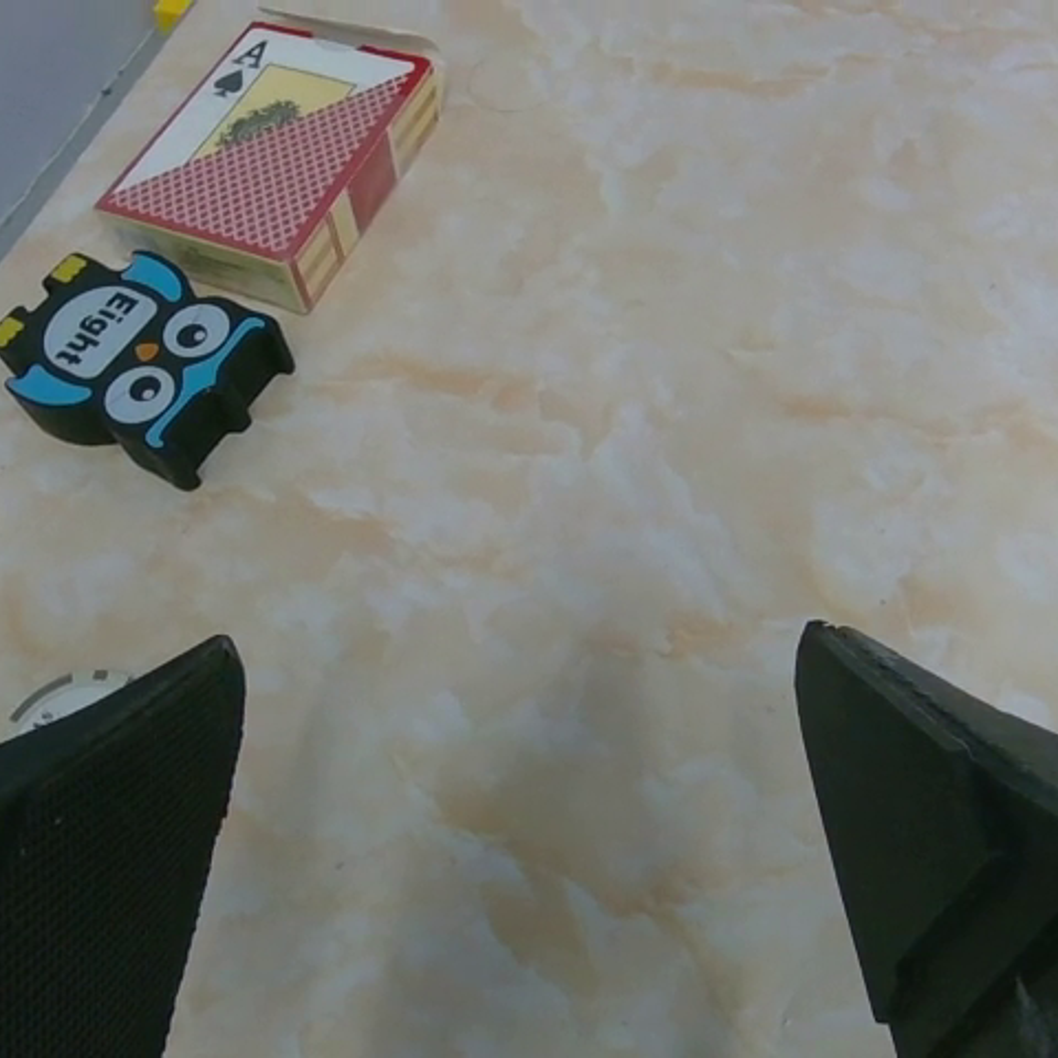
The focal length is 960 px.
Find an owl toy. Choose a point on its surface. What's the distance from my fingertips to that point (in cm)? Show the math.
Where the fingertips would meet: at (531, 653), depth ~ 14.9 cm
Owl toy: at (142, 362), depth ~ 24.2 cm
Forward = object depth - fingertip depth = 24.2 - 14.9 = 9.3 cm
Right of the fingertips ~ -9.9 cm
Down from the fingertips ~ -6.2 cm
Total distance = sqrt(forward**2 + right**2 + down**2) = sqrt(9.3**2 + (-9.9)**2 + (-6.2)**2) = 14.9 cm
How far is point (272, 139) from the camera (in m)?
0.279
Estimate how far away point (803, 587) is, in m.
0.226
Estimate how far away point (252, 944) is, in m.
0.193
